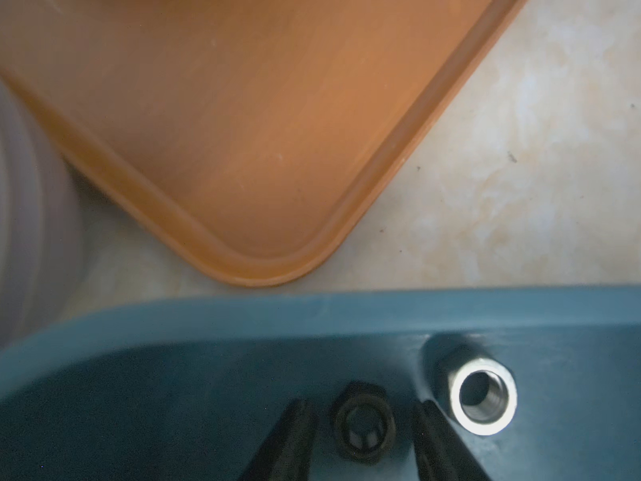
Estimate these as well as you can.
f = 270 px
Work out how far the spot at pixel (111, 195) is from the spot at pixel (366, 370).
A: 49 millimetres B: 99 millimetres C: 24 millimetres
B
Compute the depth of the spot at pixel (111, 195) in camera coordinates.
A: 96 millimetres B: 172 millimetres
A
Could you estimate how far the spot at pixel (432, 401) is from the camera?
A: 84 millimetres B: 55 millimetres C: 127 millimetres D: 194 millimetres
A
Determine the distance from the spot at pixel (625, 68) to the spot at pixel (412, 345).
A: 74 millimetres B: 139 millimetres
B
